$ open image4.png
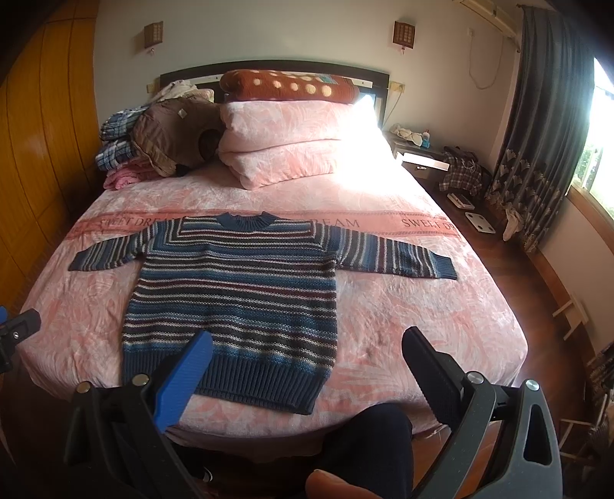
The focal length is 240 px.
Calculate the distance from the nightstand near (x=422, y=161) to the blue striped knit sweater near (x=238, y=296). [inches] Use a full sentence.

The actual distance between the nightstand near (x=422, y=161) and the blue striped knit sweater near (x=238, y=296) is close to 70.8 inches.

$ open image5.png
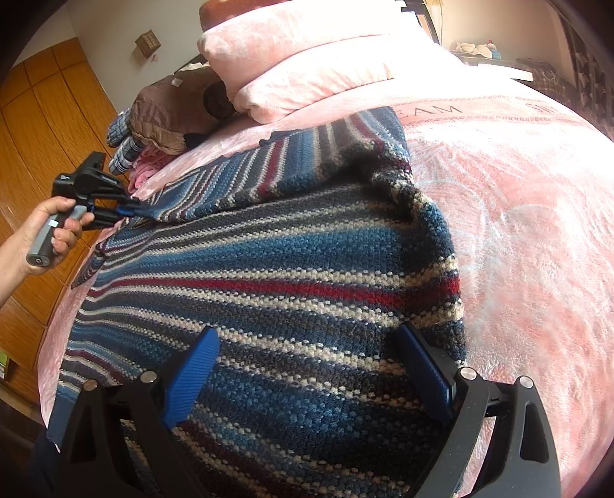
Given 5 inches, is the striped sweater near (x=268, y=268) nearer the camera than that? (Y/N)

N

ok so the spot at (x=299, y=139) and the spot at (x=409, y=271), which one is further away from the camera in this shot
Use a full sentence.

Of the pair the spot at (x=299, y=139) and the spot at (x=409, y=271), the one farther out is the spot at (x=299, y=139).

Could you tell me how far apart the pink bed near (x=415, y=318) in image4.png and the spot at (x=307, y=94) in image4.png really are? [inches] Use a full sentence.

The distance separating the pink bed near (x=415, y=318) in image4.png and the spot at (x=307, y=94) in image4.png is roughly 34.6 inches.

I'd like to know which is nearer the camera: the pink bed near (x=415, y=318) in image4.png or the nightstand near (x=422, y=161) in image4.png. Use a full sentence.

For the pink bed near (x=415, y=318) in image4.png versus the nightstand near (x=422, y=161) in image4.png, closer to the camera is the pink bed.

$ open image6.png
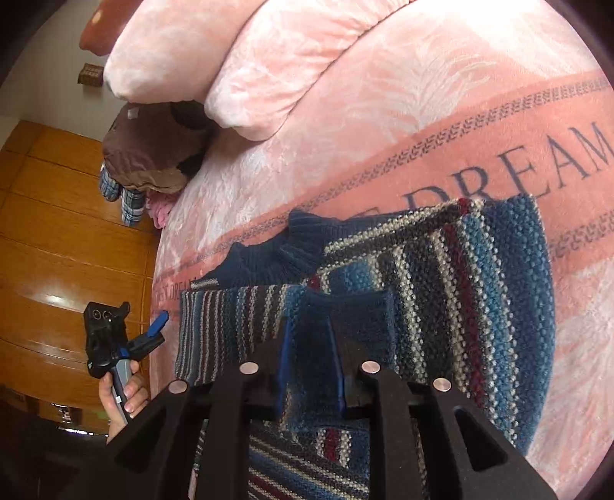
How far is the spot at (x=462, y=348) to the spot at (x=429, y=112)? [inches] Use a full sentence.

The real-world distance between the spot at (x=462, y=348) and the spot at (x=429, y=112) is approximately 7.5 inches.

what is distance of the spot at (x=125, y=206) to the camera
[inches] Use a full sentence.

Measured from the camera, the spot at (x=125, y=206) is 29.4 inches away.

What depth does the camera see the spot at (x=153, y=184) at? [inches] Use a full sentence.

From where the picture was taken, the spot at (x=153, y=184) is about 24.5 inches away.

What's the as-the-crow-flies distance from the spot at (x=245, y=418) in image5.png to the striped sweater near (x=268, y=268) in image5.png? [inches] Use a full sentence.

The distance of the spot at (x=245, y=418) in image5.png from the striped sweater near (x=268, y=268) in image5.png is about 3.8 inches.

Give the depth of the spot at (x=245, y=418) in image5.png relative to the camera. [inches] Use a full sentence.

The depth at the spot at (x=245, y=418) in image5.png is 3.8 inches.

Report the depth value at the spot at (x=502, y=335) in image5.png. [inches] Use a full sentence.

The depth of the spot at (x=502, y=335) in image5.png is 3.2 inches.

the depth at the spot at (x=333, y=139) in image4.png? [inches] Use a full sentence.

The distance between the camera and the spot at (x=333, y=139) in image4.png comes out to 38.2 inches.

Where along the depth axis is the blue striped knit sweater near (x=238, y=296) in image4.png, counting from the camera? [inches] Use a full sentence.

The blue striped knit sweater near (x=238, y=296) in image4.png is at a depth of 20.3 inches.

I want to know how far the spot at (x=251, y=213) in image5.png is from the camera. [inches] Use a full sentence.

The depth at the spot at (x=251, y=213) in image5.png is 8.5 inches.

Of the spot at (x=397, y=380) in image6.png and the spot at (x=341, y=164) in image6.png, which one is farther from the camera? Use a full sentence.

Checking the spot at (x=341, y=164) in image6.png against the spot at (x=397, y=380) in image6.png, the farther from the camera turns out to be the spot at (x=341, y=164) in image6.png.

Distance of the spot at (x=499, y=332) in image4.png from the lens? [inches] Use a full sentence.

The spot at (x=499, y=332) in image4.png is at a depth of 19.2 inches.

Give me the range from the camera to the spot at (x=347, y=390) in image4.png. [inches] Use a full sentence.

The camera sees the spot at (x=347, y=390) in image4.png at a depth of 15.0 inches.

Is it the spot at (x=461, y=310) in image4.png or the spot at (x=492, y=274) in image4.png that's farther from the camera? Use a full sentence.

Depth comparison of the spot at (x=461, y=310) in image4.png and the spot at (x=492, y=274) in image4.png: the farther is the spot at (x=492, y=274) in image4.png.

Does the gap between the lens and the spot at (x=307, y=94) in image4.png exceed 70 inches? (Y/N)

N

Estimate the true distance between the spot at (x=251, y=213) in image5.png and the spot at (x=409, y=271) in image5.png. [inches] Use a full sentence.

As the crow flies, the spot at (x=251, y=213) in image5.png to the spot at (x=409, y=271) in image5.png is 6.1 inches.

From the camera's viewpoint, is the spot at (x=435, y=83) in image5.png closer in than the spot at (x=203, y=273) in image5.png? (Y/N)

N

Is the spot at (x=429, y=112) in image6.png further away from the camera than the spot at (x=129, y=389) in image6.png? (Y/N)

N

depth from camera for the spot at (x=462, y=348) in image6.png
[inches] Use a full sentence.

Measured from the camera, the spot at (x=462, y=348) in image6.png is 3.8 inches away.

